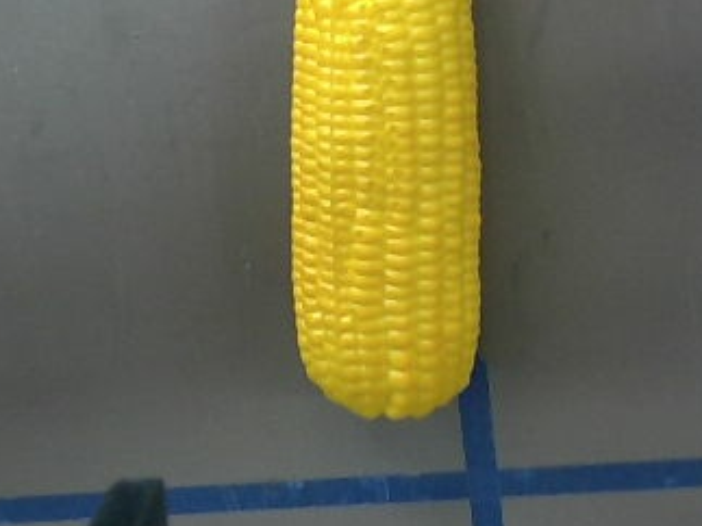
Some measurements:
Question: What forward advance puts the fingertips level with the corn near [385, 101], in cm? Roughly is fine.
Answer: 9

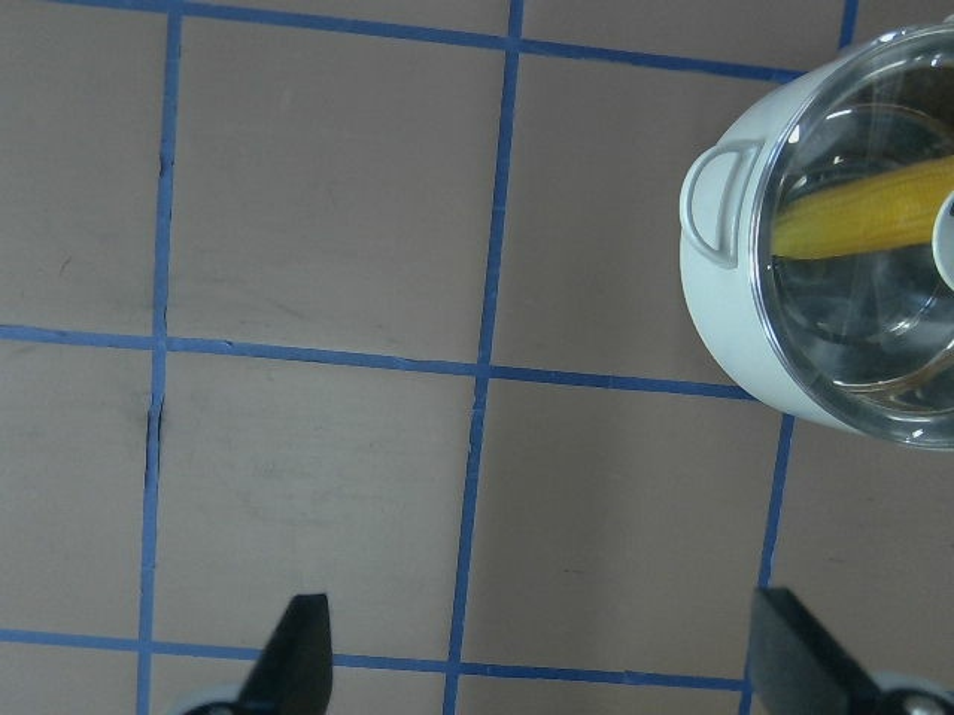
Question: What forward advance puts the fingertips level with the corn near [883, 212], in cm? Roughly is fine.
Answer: 28

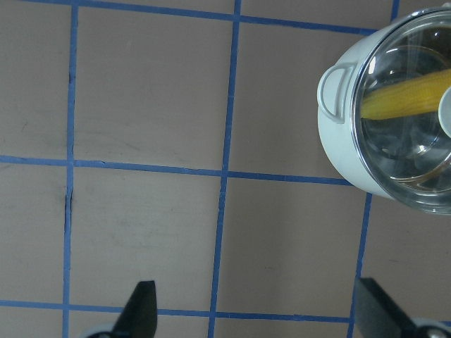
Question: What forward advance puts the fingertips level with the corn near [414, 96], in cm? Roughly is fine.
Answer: 28

